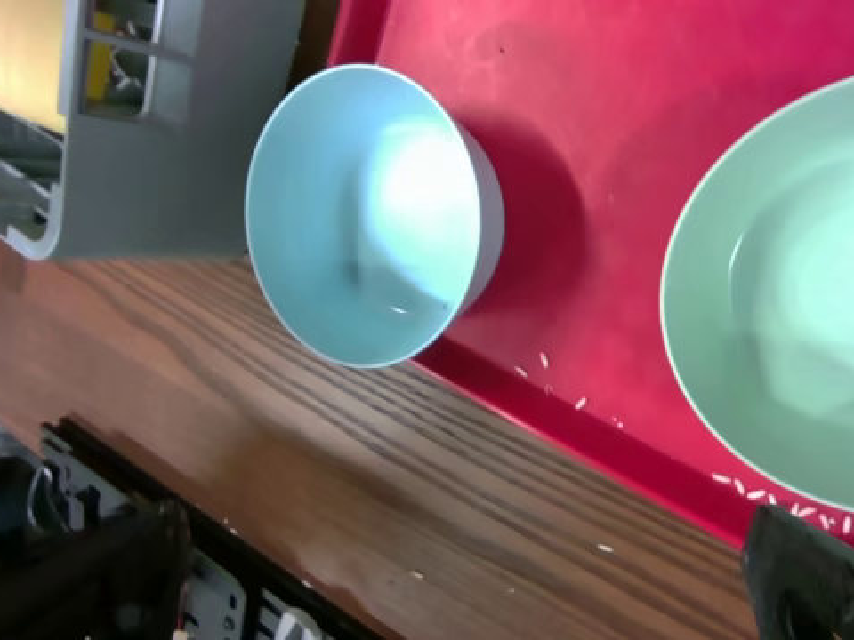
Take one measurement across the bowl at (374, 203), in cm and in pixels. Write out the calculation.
Actual size ≈ 11.3 cm
Opposite edges: (272, 306), (455, 123)
Size in the image = √((455 - 272)² + (306 - 123)²) = 259 px
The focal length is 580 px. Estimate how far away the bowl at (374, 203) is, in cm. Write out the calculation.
Depth = focal length · actual size / size in the image = 580 · 11.3 / 259 = 25.3 cm
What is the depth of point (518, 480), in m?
0.269
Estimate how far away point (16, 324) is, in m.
0.479
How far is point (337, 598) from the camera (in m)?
0.342
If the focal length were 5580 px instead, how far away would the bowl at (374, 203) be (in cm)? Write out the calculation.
Depth = focal length · actual size / size in the image = 5580 · 11.3 / 259 = 243.5 cm
